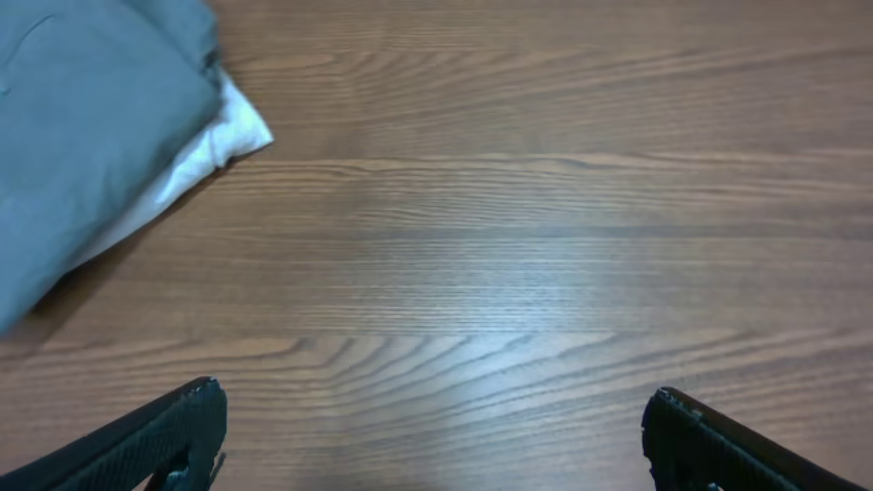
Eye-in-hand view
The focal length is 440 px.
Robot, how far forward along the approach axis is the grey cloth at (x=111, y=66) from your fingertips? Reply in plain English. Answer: Projected onto the approach axis, the distance from the fingertips to the grey cloth at (x=111, y=66) comes to 287 millimeters.
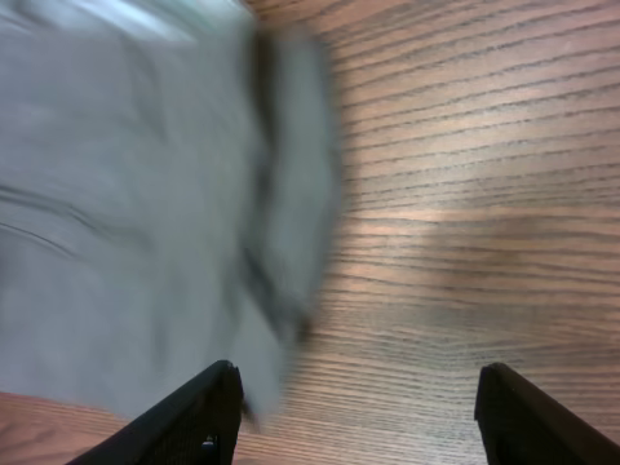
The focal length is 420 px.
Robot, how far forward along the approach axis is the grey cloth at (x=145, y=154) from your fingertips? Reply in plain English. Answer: Projected onto the approach axis, the distance from the fingertips to the grey cloth at (x=145, y=154) comes to 203 millimeters.
